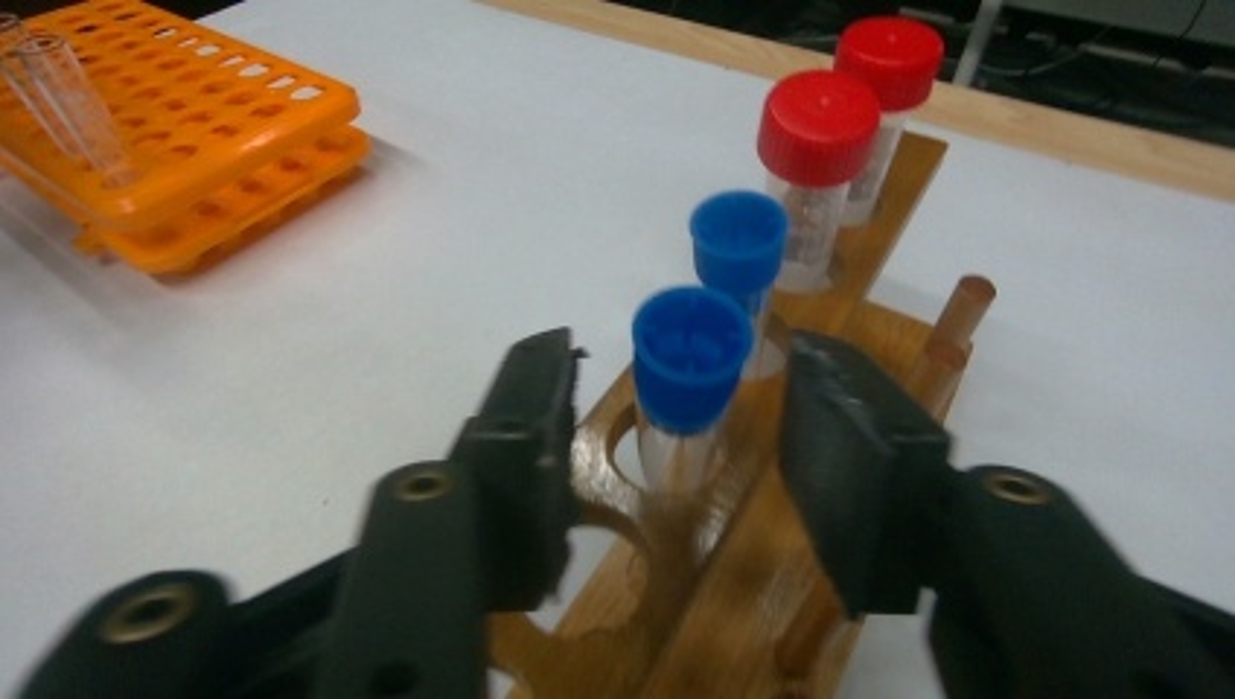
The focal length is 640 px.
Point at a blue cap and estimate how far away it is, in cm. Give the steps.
Pixel: (691, 327)
Edges: (691, 289), (691, 432)
Apparent size = 432 − 289 = 143 px
Physical size ≈ 1.8 cm
Depth = focal length × physical size ÷ apparent size = 640 × 1.8 ÷ 143 = 8.1 cm
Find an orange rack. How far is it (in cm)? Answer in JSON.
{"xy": [237, 132], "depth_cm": 28.9}
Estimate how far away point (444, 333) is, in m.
0.26
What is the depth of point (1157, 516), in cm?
19.4
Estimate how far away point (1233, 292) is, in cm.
25.8
